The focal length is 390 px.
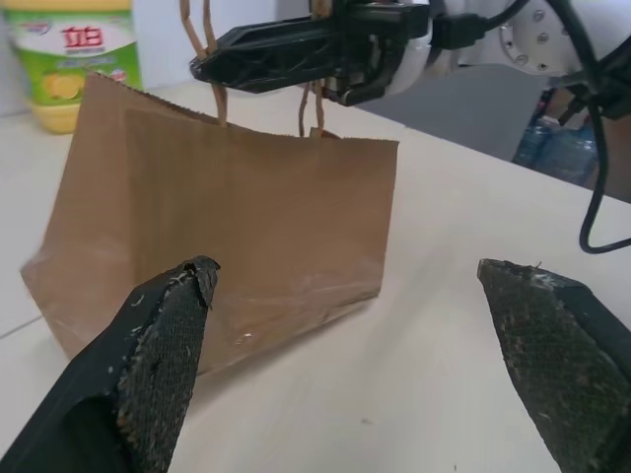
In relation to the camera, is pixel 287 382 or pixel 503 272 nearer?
pixel 503 272

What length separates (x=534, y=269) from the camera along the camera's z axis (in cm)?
8.4

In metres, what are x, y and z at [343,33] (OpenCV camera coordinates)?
(0.014, -0.097, 0.183)

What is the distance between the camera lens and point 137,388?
6.0 cm

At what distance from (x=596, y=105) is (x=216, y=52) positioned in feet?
0.75

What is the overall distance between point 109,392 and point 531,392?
7.8 centimetres

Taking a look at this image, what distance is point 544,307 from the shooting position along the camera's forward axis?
0.246 feet

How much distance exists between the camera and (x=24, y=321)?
0.871 feet

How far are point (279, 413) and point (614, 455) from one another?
0.659ft

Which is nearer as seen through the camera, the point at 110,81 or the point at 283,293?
the point at 110,81

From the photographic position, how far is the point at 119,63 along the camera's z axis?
0.51 meters

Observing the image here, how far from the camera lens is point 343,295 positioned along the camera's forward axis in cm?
25.2

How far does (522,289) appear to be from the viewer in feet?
0.27

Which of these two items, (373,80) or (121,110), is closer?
(121,110)

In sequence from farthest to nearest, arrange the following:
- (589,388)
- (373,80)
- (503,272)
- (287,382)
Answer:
(287,382) > (373,80) > (503,272) > (589,388)

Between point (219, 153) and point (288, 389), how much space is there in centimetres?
15.9

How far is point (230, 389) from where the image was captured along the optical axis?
24.4 centimetres

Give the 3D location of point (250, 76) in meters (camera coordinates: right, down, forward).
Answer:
(-0.028, -0.072, 0.171)

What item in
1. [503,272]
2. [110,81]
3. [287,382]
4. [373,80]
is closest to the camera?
[503,272]

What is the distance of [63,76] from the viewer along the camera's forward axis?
47.4 centimetres

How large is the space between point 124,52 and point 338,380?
50.3cm

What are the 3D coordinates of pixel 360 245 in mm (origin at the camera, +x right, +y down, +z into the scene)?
(29, 4, 253)
